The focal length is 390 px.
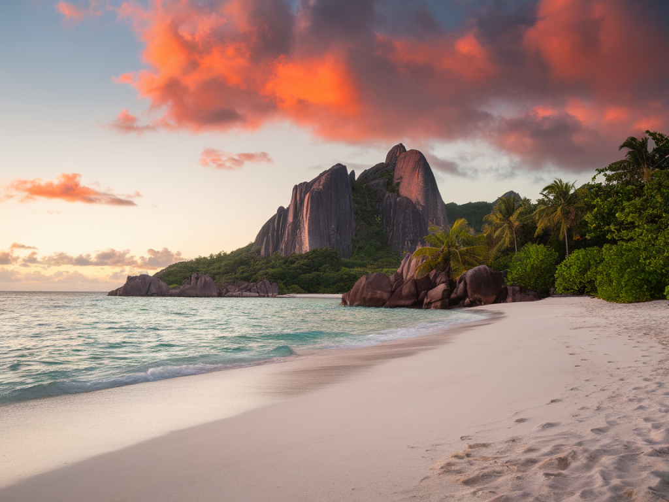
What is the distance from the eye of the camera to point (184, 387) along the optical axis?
19.0ft

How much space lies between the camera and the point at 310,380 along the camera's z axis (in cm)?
598

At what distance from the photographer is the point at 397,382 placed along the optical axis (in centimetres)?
523

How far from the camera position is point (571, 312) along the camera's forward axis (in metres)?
16.2

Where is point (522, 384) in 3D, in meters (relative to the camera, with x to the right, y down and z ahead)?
(2.15, 1.52, 4.45)

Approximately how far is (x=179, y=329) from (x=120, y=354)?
22.1 feet

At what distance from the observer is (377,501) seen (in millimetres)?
2045

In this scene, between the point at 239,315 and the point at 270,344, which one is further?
the point at 239,315

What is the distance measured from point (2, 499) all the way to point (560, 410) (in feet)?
13.6

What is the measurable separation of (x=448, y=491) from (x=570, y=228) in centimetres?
4361

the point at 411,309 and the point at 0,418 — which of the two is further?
the point at 411,309

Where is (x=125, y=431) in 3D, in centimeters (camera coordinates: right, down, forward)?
(-202, 175, 379)

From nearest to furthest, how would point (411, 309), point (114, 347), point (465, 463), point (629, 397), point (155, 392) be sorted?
point (465, 463)
point (629, 397)
point (155, 392)
point (114, 347)
point (411, 309)

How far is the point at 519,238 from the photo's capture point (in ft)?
160

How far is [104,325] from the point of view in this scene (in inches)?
691

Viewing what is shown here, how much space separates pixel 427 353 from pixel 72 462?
6.33 metres

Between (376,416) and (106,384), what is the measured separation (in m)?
4.94

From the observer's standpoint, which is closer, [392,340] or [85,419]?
[85,419]

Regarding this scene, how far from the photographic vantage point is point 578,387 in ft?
13.4

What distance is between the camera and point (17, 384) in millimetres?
6320

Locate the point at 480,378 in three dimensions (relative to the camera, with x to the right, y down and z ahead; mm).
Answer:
(1856, 1624, 4965)

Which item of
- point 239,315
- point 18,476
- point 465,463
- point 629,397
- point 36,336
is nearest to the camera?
point 465,463

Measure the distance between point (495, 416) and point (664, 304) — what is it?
16653mm
